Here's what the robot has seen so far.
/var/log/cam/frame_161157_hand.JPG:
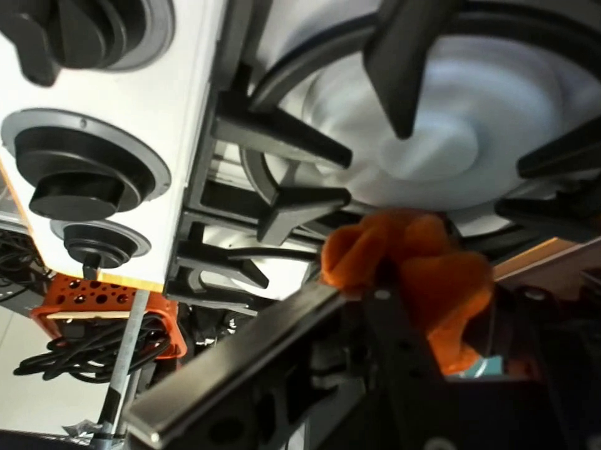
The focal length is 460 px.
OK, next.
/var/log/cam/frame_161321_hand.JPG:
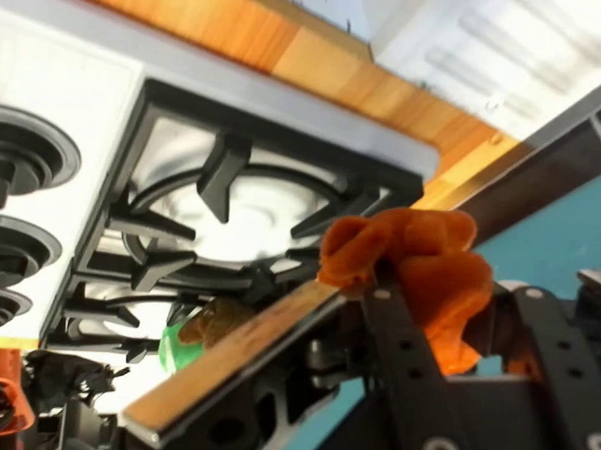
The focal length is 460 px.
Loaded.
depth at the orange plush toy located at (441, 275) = 131 mm
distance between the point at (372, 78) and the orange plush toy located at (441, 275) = 97 mm
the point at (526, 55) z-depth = 184 mm
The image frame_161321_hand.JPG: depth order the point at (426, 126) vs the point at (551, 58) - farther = the point at (426, 126)
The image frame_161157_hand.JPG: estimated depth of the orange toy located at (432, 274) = 131 mm
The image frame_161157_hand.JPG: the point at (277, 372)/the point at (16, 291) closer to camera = the point at (277, 372)
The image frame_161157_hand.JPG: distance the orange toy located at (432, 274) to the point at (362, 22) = 71 mm
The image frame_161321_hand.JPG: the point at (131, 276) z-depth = 271 mm
